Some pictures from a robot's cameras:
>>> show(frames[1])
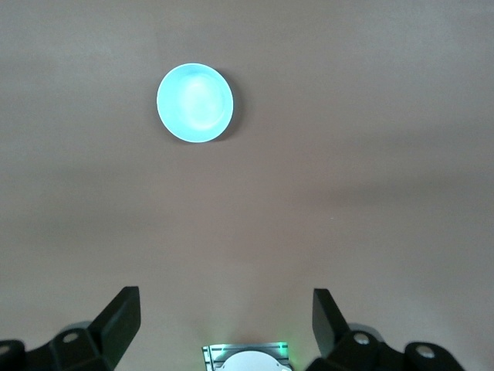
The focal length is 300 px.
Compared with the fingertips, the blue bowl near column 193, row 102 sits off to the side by 7.8 centimeters left.
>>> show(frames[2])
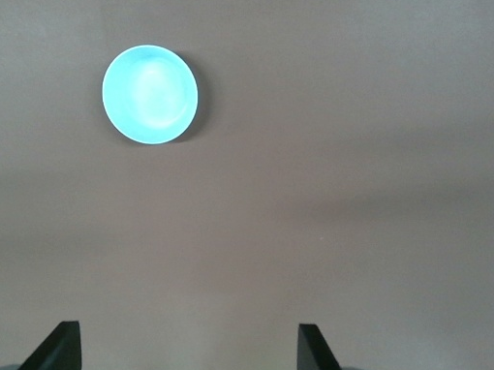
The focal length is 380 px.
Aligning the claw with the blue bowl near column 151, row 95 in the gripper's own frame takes 7.4 centimeters left and 15.5 centimeters up.
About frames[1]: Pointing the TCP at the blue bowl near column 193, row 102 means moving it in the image up.
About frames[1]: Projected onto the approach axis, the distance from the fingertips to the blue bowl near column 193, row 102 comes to 36.0 centimeters.
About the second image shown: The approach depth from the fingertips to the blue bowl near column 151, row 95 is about 36.1 centimeters.
